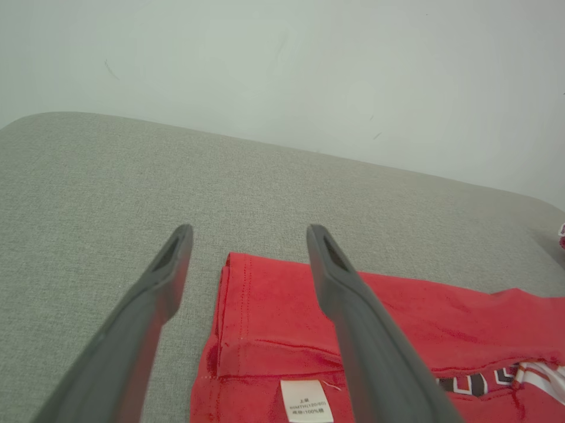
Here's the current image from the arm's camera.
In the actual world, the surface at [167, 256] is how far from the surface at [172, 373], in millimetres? 128 mm or so.
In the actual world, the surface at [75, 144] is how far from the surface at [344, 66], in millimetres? 486 mm or so.
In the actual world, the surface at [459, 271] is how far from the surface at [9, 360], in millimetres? 395 mm or so.
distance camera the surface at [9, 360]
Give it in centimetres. The surface at [9, 360] sits about 14.9 cm away.
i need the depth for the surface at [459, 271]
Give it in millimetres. Estimated at 328 mm.
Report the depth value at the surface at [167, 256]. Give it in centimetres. I'd estimate 8.8 cm.
